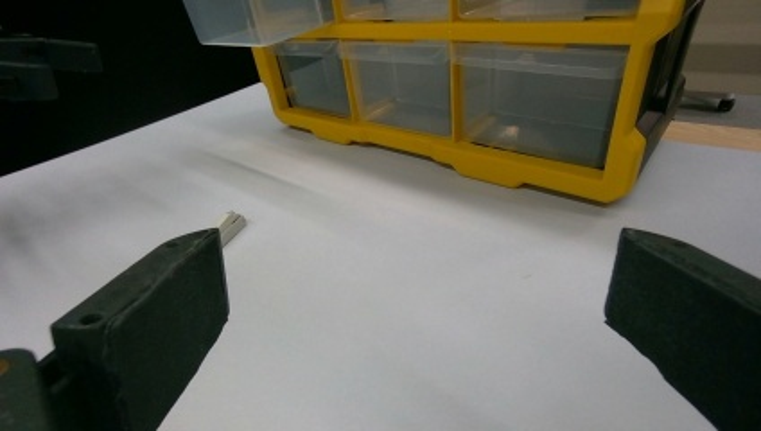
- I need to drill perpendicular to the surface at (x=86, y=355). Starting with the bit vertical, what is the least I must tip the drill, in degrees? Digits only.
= 69
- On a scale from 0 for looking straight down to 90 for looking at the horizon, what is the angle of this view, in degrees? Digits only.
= 56
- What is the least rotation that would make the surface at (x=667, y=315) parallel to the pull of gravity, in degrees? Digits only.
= 9
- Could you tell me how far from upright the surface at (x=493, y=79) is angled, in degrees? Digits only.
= 2
